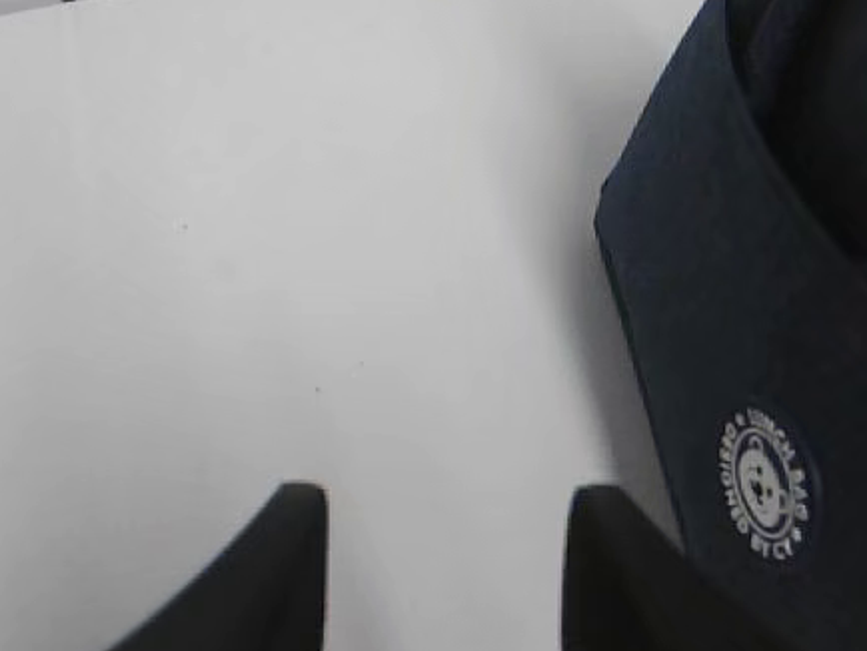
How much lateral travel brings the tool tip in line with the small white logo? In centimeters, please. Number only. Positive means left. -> -7.7
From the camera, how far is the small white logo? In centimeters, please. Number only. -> 23.6
